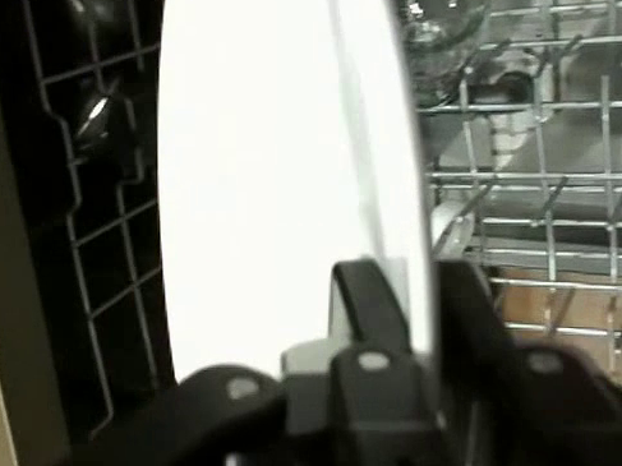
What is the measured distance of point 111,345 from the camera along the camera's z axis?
1.878 ft

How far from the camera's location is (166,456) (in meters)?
0.106

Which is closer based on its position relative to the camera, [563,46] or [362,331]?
[362,331]

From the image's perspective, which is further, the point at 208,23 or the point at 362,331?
the point at 208,23

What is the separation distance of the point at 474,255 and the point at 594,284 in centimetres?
8.9

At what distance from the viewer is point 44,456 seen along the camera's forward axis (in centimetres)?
50.4

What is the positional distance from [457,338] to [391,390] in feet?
0.124

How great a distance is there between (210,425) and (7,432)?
0.406m

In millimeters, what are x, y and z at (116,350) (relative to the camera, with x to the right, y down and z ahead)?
(-122, 74, 577)

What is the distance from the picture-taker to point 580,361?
132 millimetres

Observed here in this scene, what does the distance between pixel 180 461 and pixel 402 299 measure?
60 mm

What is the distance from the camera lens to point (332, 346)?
0.150 meters

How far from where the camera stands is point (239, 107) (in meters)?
0.256

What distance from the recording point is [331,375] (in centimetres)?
12.5

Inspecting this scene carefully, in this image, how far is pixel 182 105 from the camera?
284 millimetres

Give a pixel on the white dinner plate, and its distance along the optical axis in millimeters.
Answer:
(275,110), 238 millimeters

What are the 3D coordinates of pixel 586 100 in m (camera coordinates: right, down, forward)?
(0.183, -0.089, 0.641)
